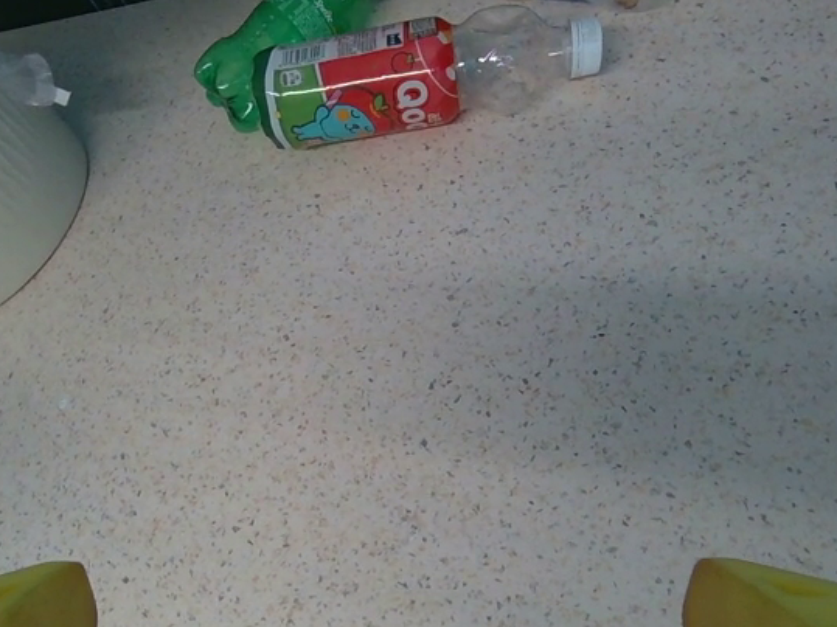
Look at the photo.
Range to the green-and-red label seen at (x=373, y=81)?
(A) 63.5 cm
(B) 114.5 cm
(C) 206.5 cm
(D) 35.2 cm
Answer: (D)
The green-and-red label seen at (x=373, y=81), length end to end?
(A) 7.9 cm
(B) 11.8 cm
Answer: (B)
